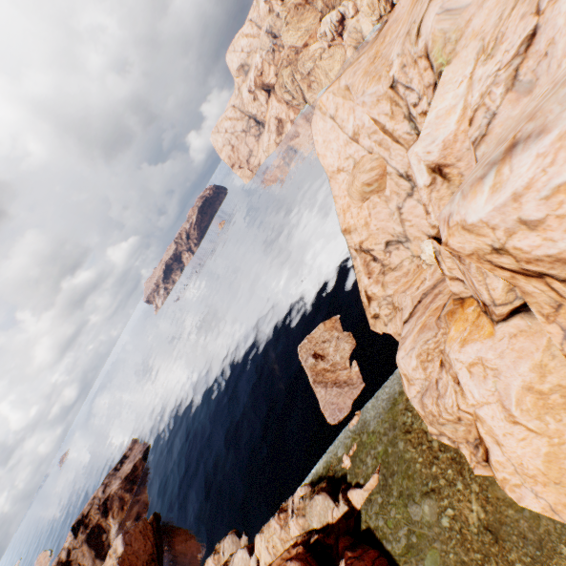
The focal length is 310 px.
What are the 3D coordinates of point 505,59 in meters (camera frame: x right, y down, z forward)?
(8.19, -8.22, 10.75)

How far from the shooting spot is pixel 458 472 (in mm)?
19746

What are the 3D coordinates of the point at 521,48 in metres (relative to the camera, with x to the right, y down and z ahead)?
(8.27, -8.13, 10.10)

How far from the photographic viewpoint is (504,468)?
16007 millimetres

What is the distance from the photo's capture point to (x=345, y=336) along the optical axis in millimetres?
39784

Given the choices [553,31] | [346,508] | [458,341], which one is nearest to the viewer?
[553,31]

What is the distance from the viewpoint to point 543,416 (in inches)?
526

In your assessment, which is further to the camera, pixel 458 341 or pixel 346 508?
pixel 346 508

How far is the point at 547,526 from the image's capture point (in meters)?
14.7

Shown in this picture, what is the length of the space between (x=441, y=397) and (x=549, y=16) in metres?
18.3

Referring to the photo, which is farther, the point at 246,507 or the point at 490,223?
the point at 246,507

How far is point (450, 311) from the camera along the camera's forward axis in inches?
769

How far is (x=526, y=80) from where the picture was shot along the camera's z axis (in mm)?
10114

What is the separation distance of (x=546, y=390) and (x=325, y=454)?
26.1 m

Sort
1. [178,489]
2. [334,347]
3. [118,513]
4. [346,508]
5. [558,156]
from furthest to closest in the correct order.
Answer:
[118,513] → [178,489] → [334,347] → [346,508] → [558,156]

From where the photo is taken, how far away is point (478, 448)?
18316 millimetres

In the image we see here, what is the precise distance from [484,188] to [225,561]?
45492 mm

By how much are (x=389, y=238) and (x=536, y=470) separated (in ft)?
75.3

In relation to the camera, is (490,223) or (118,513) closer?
(490,223)

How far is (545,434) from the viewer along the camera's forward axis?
13519mm

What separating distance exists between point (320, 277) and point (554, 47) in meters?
44.4

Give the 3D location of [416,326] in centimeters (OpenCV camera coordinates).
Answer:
(1067, 344, 2408)

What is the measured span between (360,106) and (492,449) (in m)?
25.1
